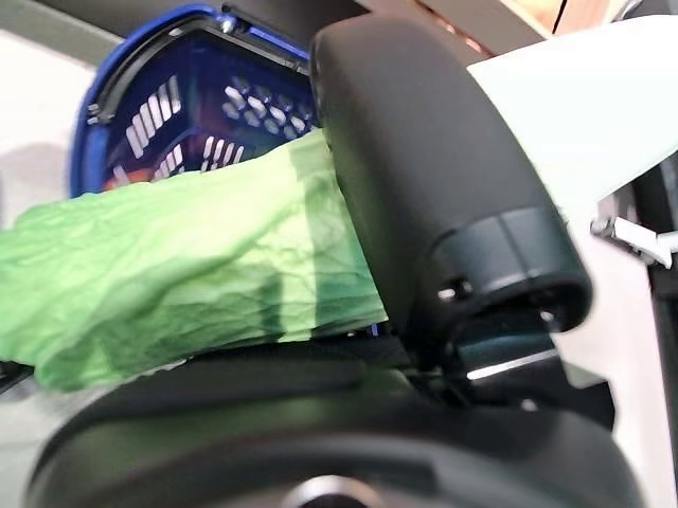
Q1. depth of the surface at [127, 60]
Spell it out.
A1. Thirty-three centimetres

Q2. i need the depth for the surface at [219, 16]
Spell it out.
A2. Thirty-five centimetres

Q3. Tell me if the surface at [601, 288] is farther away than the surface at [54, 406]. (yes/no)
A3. Yes

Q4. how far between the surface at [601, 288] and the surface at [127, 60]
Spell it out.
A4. One hundred fifty-two centimetres

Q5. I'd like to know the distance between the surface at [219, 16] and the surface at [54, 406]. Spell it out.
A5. Sixty-one centimetres

